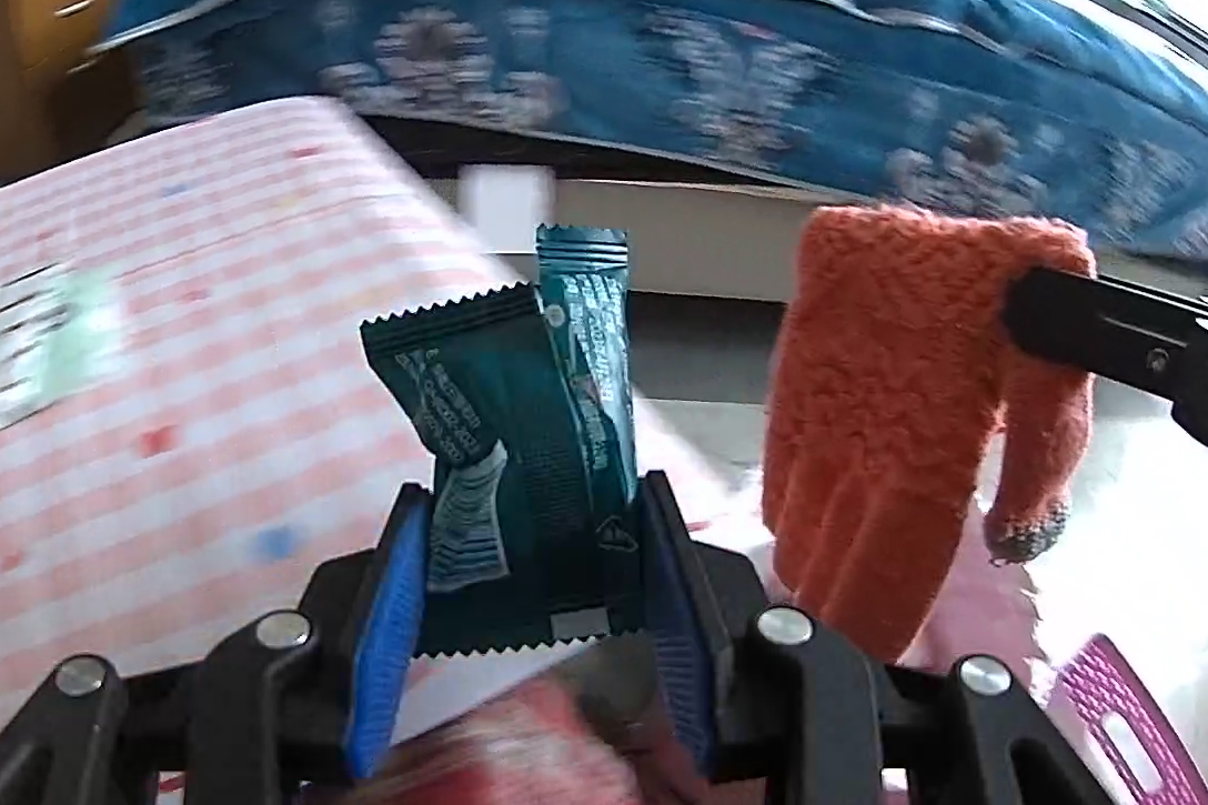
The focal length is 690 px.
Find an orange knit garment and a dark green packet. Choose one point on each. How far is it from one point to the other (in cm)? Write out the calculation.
Orange knit garment: at (899, 372), depth ≈ 13.3 cm
Dark green packet: at (517, 562), depth ≈ 10.6 cm
Gap across the image ≈ 8.7 cm
Depth gap = 13.3 - 10.6 = 2.7 cm
Distance = sqrt(gap across the image^2 + depth gap^2) = sqrt(8.7^2 + 2.7^2) = 9.1 cm
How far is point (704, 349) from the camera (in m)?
0.934
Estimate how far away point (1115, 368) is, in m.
0.084
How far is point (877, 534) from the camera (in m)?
0.135
